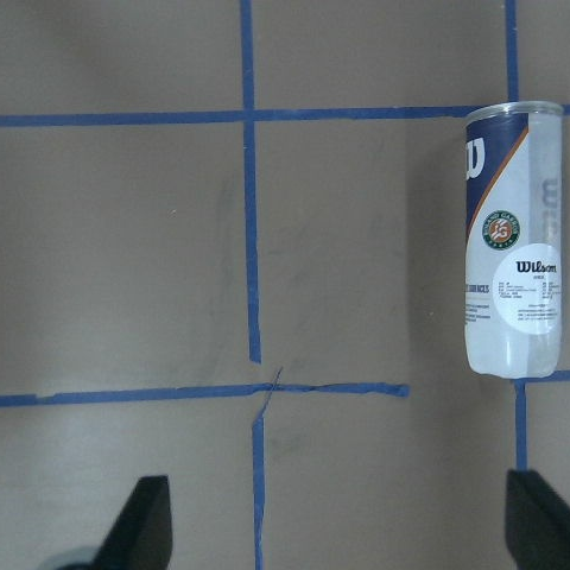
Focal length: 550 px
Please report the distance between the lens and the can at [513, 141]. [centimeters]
42 centimeters
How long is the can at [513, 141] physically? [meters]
0.21 meters
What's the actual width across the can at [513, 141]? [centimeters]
7 centimeters
